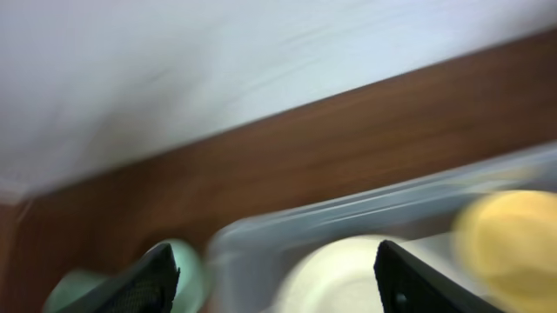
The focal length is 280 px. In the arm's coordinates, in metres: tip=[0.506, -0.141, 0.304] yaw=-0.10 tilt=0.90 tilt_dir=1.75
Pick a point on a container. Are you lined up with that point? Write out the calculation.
Container: pixel (409, 209)
Where the gripper would land if it went straight down: (354, 271)
Offset right in the picture ~ 0.067 m
Offset up in the picture ~ 0.062 m
Picture right, in the arm's axes = (cos(yaw), sin(yaw)) = (cos(-0.10), sin(-0.10)) = (0.995, -0.100)
Picture up, in the arm's axes = (-sin(yaw), cos(yaw)) = (0.100, 0.995)
Move = offset right * picture right + offset up * picture up = 0.067 * (0.995, -0.100) + 0.062 * (0.100, 0.995) = (0.073, 0.055) m
New position = tip + move = (0.506, -0.141) + (0.073, 0.055) = (0.579, -0.086) m
Length of the move = sqrt(0.073**2 + 0.055**2) = 0.091 m
Lined up (within 0.02 m)? 0.091 >= 0.02, so no
